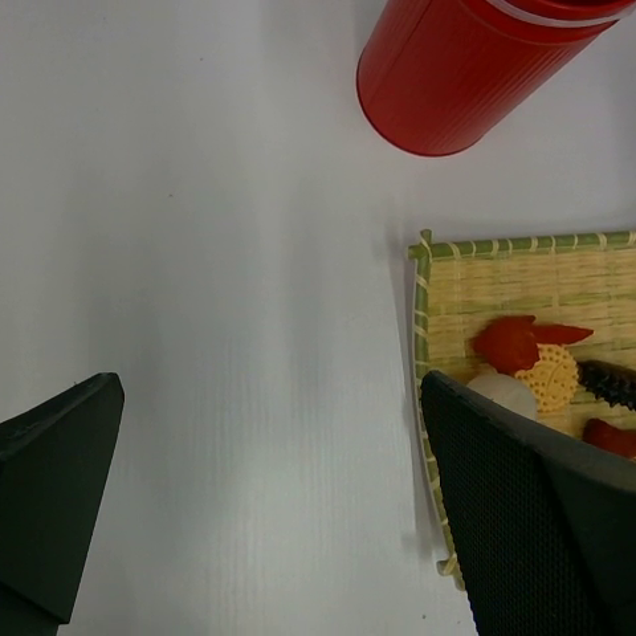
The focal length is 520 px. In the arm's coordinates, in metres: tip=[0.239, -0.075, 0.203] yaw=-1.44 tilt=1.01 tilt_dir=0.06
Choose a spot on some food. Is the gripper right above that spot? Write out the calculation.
Food: pixel (618, 384)
Going straight down, the gripper lands at: (240, 387)
Error right in the picture ≈ 0.240 m
Error up in the picture ≈ 0.001 m
Picture right, in the arm's axes = (cos(yaw), sin(yaw)) = (cos(-1.44), sin(-1.44)) = (0.130, -0.991)
Picture up, in the arm's axes = (-sin(yaw), cos(yaw)) = (0.991, 0.130)
Move = error right · picture right + error up · picture up = 0.240 · (0.130, -0.991) + 0.001 · (0.991, 0.130) = (0.032, -0.238) m
New position = tip + move = (0.239, -0.075) + (0.032, -0.238) = (0.271, -0.313) m
Distance to move = √(0.032² + (-0.238)²) = 0.240 m
Lined up (within 0.02 m)? 0.240 ≥ 0.02, so no
